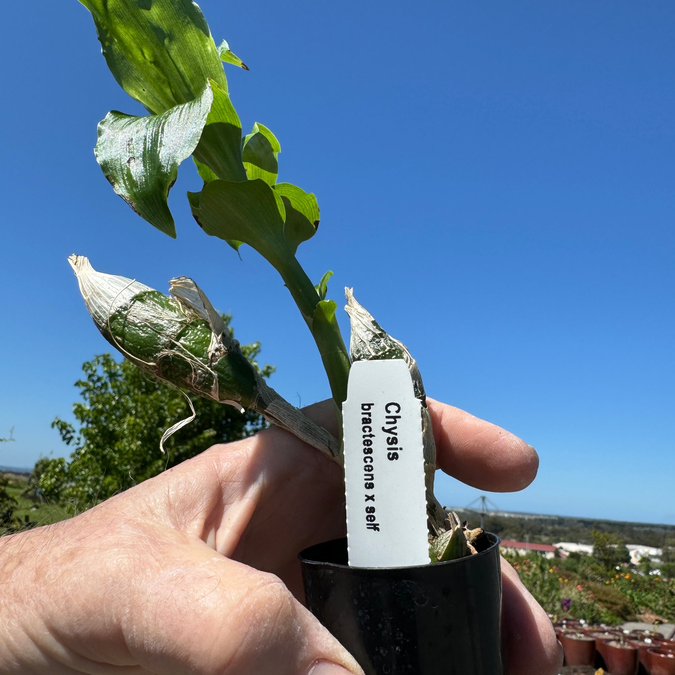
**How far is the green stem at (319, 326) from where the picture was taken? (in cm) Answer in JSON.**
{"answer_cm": 21.4}

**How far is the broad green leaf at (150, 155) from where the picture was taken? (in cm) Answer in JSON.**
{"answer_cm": 18.2}

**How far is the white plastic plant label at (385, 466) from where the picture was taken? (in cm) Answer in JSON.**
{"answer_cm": 20.5}

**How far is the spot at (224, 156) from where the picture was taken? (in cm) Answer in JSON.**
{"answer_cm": 21.4}

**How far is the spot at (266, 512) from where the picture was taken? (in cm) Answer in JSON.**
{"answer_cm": 24.0}

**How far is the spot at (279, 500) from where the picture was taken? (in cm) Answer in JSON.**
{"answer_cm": 23.9}

